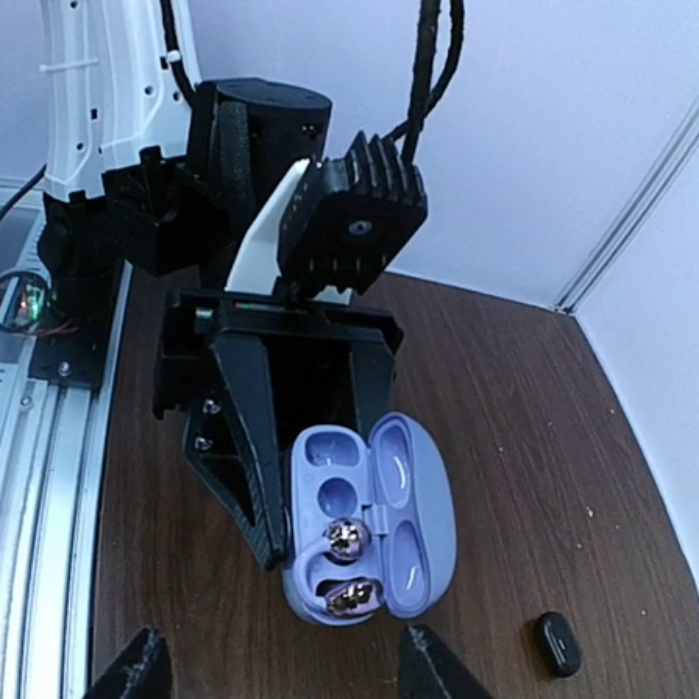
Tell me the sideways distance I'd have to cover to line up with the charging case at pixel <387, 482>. 3.3 cm right
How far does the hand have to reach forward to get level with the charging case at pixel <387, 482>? About 7.1 cm
